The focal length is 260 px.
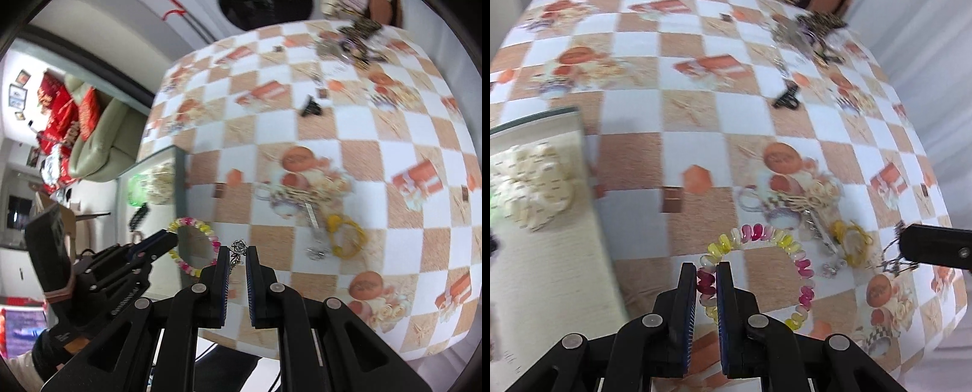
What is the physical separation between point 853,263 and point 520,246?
34.4cm

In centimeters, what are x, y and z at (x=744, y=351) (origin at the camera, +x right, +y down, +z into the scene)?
(0.5, 4.7, 6.9)

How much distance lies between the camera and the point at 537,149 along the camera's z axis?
18.1cm

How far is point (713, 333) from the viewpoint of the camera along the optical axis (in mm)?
201

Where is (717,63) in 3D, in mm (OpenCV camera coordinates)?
(-16, -183, 325)

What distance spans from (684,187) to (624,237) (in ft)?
0.238

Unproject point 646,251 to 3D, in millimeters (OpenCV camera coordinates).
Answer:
(-72, 48, 211)

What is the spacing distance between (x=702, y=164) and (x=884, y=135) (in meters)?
0.340

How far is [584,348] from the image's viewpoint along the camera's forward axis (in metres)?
0.059

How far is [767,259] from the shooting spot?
0.794 feet

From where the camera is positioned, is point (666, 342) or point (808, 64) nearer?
point (666, 342)

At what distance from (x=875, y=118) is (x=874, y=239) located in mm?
231

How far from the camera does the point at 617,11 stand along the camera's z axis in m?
0.317

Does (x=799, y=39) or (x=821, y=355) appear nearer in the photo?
(x=821, y=355)

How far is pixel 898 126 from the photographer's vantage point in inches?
16.88

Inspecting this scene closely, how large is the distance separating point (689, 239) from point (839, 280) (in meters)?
0.169

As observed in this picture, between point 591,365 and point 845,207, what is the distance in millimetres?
304

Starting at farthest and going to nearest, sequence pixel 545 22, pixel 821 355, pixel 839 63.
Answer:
1. pixel 839 63
2. pixel 545 22
3. pixel 821 355

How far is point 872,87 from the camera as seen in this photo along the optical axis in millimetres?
452

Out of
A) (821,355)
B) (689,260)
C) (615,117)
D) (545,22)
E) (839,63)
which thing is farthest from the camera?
(839,63)

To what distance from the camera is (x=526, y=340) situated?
13.9 cm

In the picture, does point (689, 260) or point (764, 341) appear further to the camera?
point (689, 260)

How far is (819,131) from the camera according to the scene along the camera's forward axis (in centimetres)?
33.3
